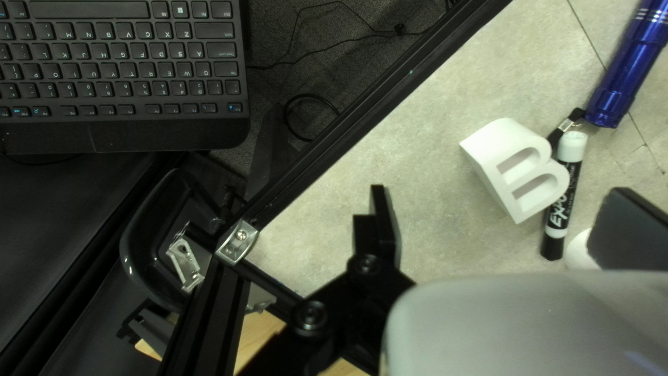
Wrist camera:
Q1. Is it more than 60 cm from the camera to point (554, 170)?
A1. No

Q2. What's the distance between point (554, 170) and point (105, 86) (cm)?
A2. About 44.2 cm

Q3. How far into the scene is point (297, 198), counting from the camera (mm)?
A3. About 297 mm

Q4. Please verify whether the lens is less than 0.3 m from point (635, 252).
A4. Yes

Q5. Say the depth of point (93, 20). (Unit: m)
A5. About 0.382 m

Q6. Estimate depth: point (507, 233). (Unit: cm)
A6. About 33.3 cm

